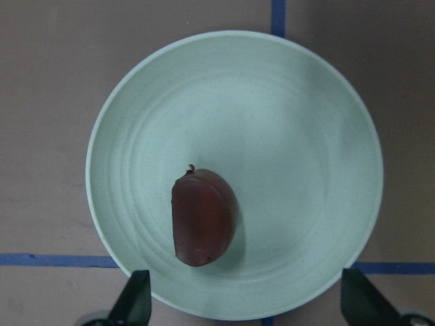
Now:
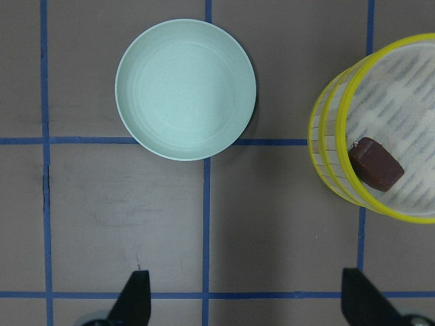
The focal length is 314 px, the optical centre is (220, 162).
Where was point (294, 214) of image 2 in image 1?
out of view
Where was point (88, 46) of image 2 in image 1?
[35, 85]
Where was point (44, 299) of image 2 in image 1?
out of view
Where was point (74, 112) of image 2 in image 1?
[18, 211]
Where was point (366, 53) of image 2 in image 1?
out of view
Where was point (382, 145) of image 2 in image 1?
out of view
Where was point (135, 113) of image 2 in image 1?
[131, 218]
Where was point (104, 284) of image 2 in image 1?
out of view
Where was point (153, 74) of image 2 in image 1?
[164, 141]
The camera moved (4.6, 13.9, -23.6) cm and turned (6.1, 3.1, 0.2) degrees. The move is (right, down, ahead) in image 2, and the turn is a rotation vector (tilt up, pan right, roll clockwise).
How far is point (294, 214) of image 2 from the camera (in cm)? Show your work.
In image 1: out of view, so can't triangulate
Depth ≈ 48.4 cm
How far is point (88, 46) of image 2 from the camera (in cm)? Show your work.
In image 1: (35, 85)
Lens distortion: small
Without the rotation = (35, 85) rotated by (-6.1, -3.1, -0.2) degrees = (15, 118)
Parallax in x = 15 - 88 = -73 px
Pixels from centre = 15 - 220 = -205 px
Depth = (focal length × move right - pixels from centre × move ahead) / parallax = (314 × 4.6 - (-205) × (-23.6)) / (-73) = (1444.4 - 4838) / (-73) = -3393.6 / (-73) = 46.5 cm
